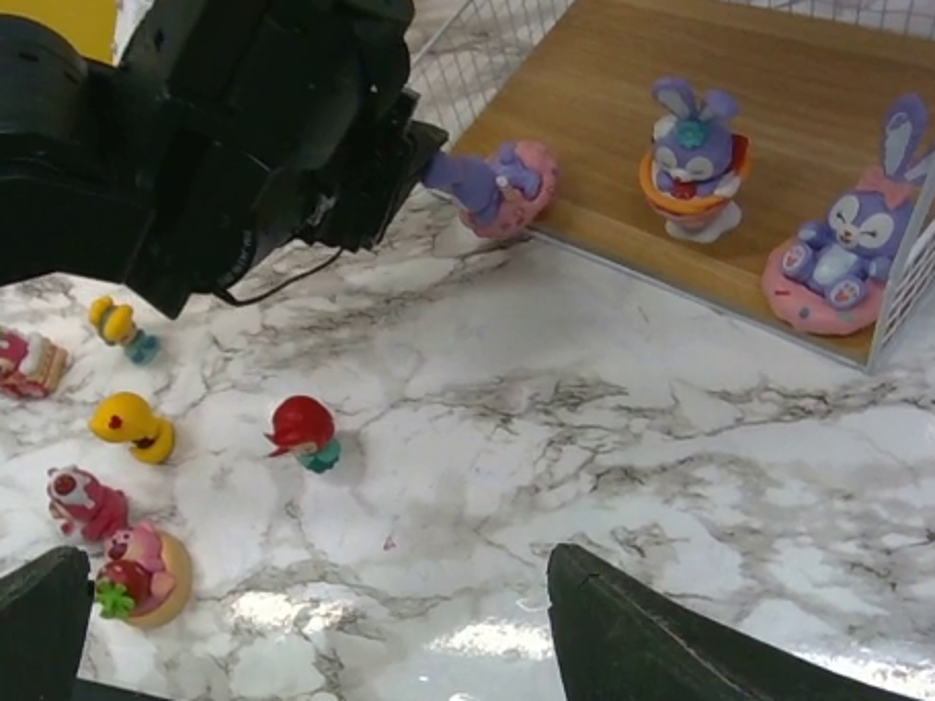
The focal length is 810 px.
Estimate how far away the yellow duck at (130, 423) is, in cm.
52.7
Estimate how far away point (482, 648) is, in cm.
41.1
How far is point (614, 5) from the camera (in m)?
0.537
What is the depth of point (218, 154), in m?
0.267
